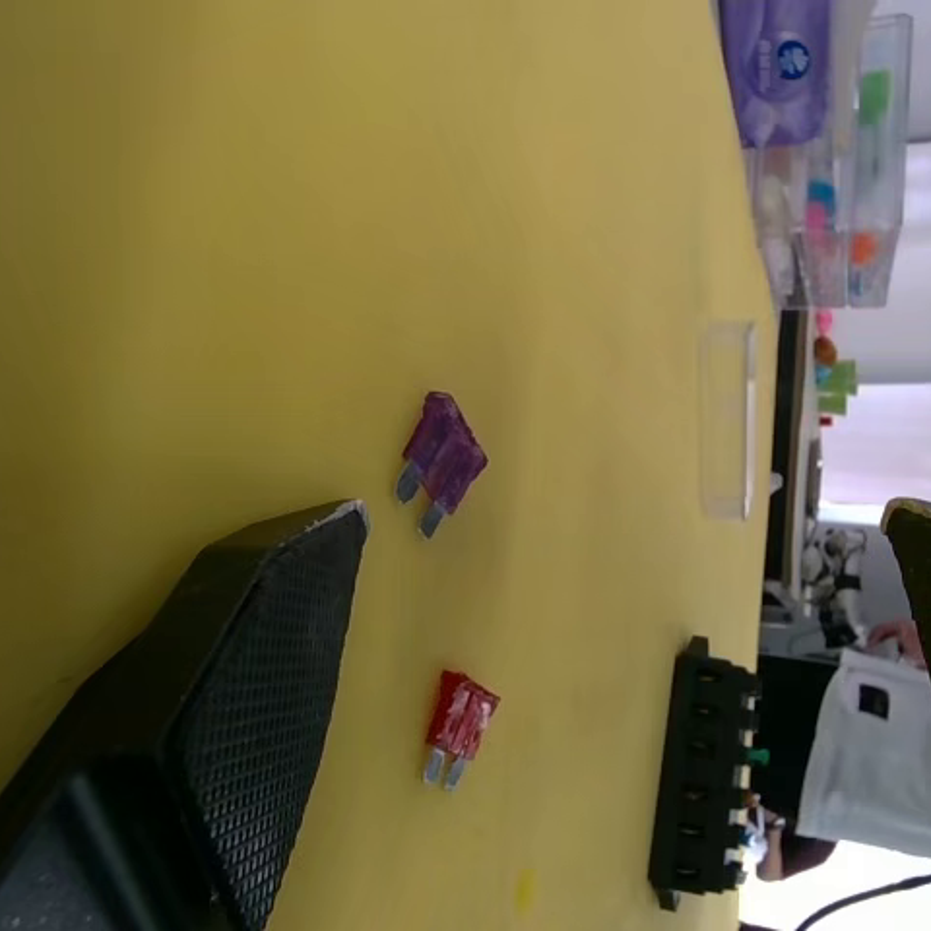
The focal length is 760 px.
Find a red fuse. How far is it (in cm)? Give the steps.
Position in the image: (464, 703)
Edges: (445, 787), (471, 681)
Size in pixels = √((471 − 445)² + (787 − 681)²) = 109 px
Physical size ≈ 1.9 cm
Depth = focal length × physical size ÷ size in pixels = 760 × 1.9 ÷ 109 = 13.2 cm
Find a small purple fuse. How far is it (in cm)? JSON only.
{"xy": [443, 454], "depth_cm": 12.4}
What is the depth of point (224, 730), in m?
0.06
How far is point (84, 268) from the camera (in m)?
0.07
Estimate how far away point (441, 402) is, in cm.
12.3
